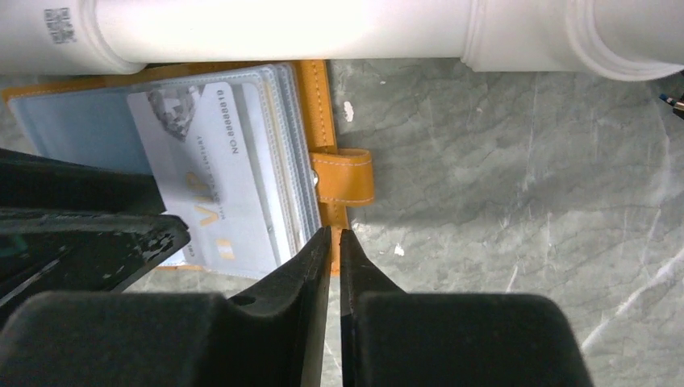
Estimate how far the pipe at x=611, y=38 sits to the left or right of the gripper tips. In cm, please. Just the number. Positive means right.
6.0

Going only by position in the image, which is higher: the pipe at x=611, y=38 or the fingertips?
the pipe at x=611, y=38

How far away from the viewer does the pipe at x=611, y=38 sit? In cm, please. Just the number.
7.1

